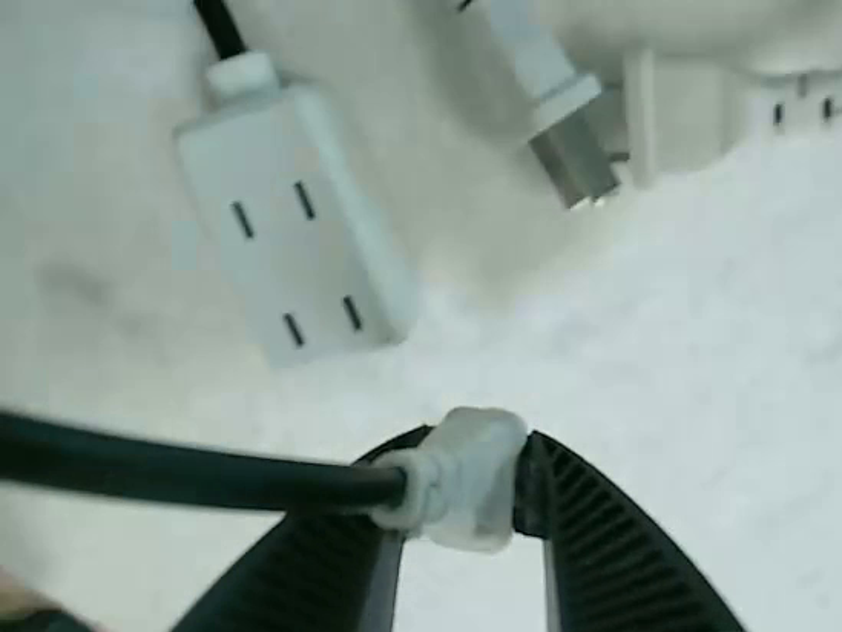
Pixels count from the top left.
**Which way would a fan aimed from the outlet block located at (299, 247) at the plug located at (468, 479) push the air, left or right as seen by the camera?**
right

**From the camera's view, is the claim 'the outlet block located at (299, 247) is not left of the plug located at (468, 479)' mistaken?**
yes

